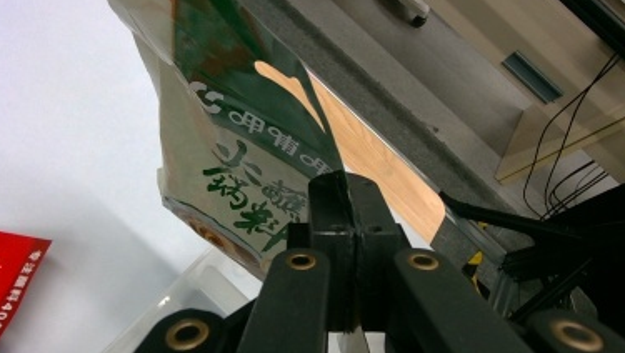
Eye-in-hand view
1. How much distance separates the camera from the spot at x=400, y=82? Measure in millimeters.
1541
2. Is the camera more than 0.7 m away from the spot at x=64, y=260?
no
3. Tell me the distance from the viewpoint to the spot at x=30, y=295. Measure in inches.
10.0
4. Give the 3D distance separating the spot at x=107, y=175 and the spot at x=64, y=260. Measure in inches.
3.0
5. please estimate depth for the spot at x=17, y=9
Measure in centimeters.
34.7
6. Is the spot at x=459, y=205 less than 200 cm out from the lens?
yes
